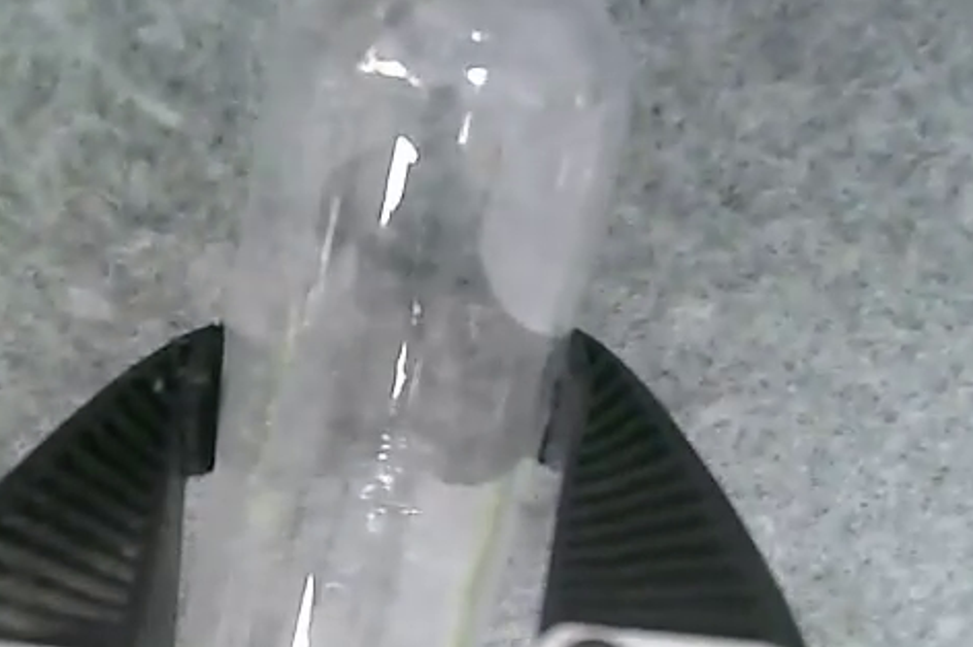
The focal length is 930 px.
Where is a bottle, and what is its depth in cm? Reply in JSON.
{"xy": [448, 95], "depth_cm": 12.2}
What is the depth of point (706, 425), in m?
0.153
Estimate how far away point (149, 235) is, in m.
0.134
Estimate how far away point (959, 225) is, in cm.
14.4
